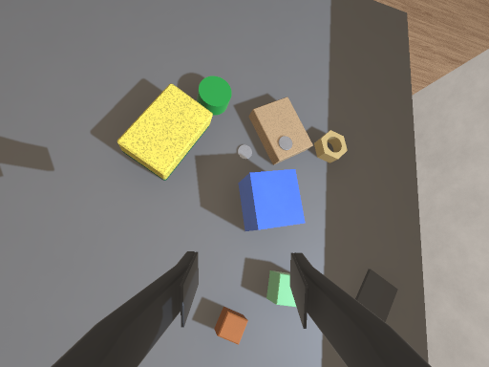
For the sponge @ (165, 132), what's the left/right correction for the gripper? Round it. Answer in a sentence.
With respect to the gripper tips, the lateral displacement of the sponge @ (165, 132) is 9cm left.
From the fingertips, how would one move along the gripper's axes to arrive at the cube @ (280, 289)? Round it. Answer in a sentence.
The displacement from the fingertips to the cube @ (280, 289) in the end-effector frame is 4cm right, 9cm down and 13cm forward.
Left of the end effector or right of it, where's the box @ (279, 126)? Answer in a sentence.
From the hand's current position, the box @ (279, 126) is to the right.
